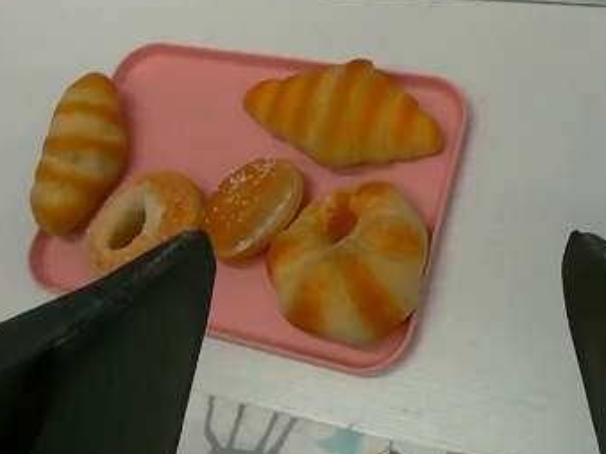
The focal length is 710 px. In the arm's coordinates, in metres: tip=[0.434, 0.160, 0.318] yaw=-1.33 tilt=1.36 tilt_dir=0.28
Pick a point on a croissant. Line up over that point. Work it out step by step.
Croissant: pixel (347, 115)
Going straight down, the gripper lands at: (495, 429)
Gap right in the image ≈ -0.083 m
Gap up in the image ≈ 0.199 m
Image right, in the arm's axes = (cos(yaw), sin(yaw)) = (cos(-1.33), sin(-1.33)) = (0.238, -0.971)
Image up, in the arm's axes = (-sin(yaw), cos(yaw)) = (0.971, 0.238)
Move = gap right × image right + gap up × image up = -0.083 × (0.238, -0.971) + 0.199 × (0.971, 0.238) = (0.173, 0.128) m
New position = tip + move = (0.434, 0.160) + (0.173, 0.128) = (0.607, 0.288) m
Length of the move = √(0.173² + 0.128²) = 0.215 m
Already lined up (within 0.02 m)? 0.215 ≥ 0.02, so no
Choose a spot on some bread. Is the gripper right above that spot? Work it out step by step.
Bread: pixel (347, 265)
Going straight down, the gripper lands at: (495, 429)
Gap right in the image ≈ -0.079 m
Gap up in the image ≈ 0.089 m
Image right, in the arm's axes = (cos(yaw), sin(yaw)) = (cos(-1.33), sin(-1.33)) = (0.238, -0.971)
Image up, in the arm's axes = (-sin(yaw), cos(yaw)) = (0.971, 0.238)
Move = gap right × image right + gap up × image up = -0.079 × (0.238, -0.971) + 0.089 × (0.971, 0.238) = (0.068, 0.098) m
New position = tip + move = (0.434, 0.160) + (0.068, 0.098) = (0.502, 0.258) m
Length of the move = √(0.068² + 0.098²) = 0.119 m
Lined up (within 0.02 m)? 0.119 ≥ 0.02, so no
